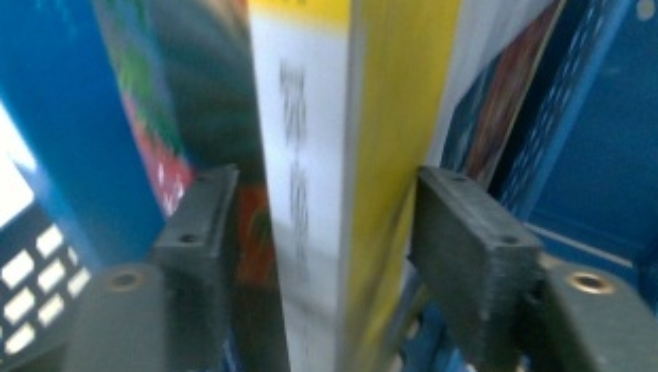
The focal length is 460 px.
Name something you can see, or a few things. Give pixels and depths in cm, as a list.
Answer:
- yellow book (336, 132): 6.9 cm

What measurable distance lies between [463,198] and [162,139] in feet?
0.198

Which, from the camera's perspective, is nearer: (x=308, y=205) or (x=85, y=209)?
(x=308, y=205)

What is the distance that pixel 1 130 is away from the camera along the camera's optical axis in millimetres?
131

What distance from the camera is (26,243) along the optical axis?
18.0cm

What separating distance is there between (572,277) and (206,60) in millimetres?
73

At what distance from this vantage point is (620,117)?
233 millimetres

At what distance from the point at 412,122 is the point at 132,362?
0.060m

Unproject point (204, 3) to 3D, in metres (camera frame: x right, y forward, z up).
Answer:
(-0.023, 0.082, 0.034)

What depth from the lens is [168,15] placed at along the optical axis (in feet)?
0.271

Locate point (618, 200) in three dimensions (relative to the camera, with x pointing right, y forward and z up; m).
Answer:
(0.153, 0.259, -0.008)

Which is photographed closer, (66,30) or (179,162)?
(179,162)

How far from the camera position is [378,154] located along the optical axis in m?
0.089

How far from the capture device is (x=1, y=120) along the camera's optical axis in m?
0.125

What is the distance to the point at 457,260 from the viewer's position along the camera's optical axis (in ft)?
0.270

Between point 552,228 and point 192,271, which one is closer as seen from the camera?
point 192,271

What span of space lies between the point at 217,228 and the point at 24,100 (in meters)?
0.086

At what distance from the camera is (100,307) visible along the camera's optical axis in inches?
2.29
